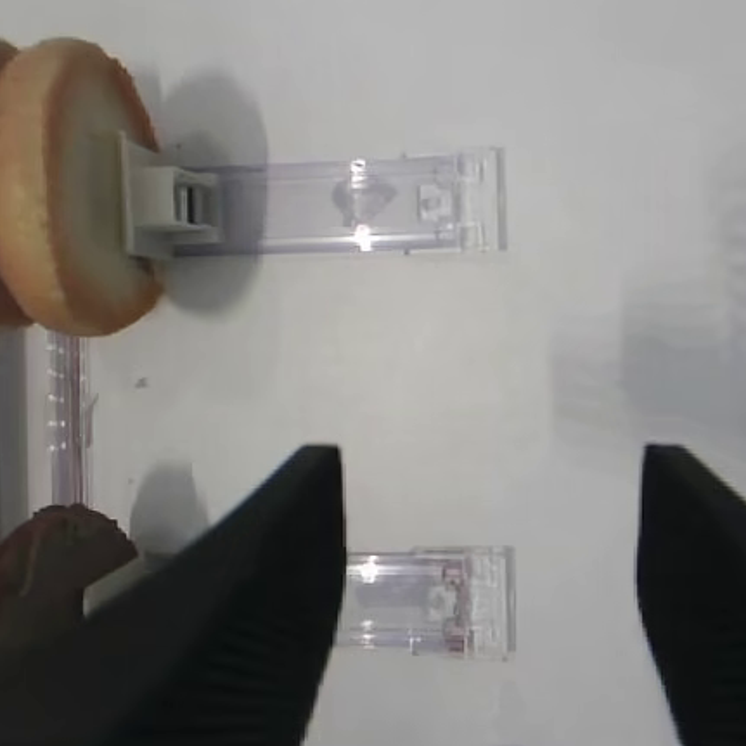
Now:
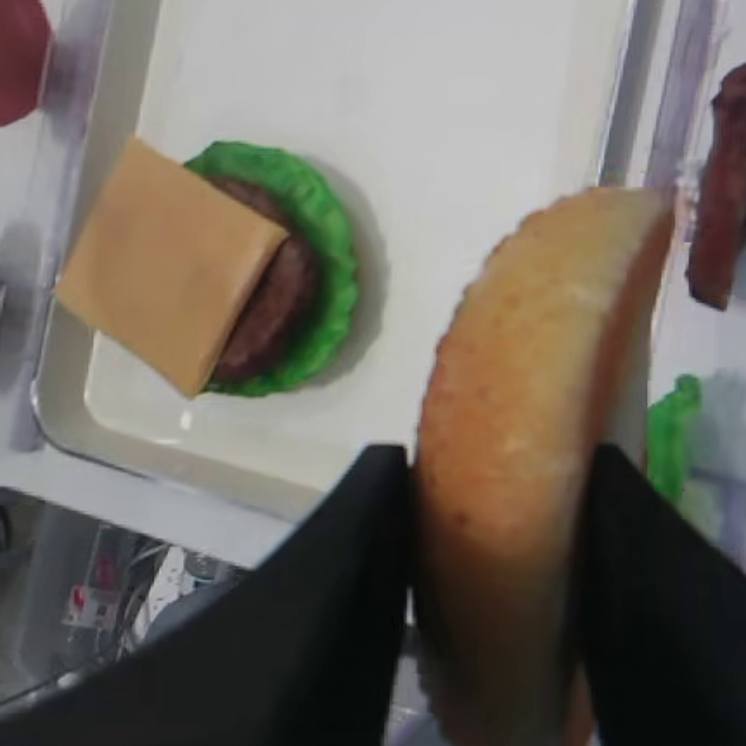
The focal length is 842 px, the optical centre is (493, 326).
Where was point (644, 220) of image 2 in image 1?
moved
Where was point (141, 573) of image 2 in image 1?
out of view
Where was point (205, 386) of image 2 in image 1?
out of view
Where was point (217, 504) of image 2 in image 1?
out of view
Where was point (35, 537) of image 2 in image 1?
out of view
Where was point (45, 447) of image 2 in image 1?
out of view
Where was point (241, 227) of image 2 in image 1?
out of view
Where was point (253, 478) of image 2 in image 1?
out of view
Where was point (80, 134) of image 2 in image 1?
out of view
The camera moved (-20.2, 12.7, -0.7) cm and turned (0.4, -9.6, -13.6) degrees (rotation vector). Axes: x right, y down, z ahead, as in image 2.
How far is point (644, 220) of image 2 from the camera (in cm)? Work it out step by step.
Match in image 1: it moved, so can't triangulate
Estimated depth ≈ 11.6 cm
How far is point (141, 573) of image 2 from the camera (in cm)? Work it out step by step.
Match in image 1: out of view, so can't triangulate
Estimated depth ≈ 114.2 cm
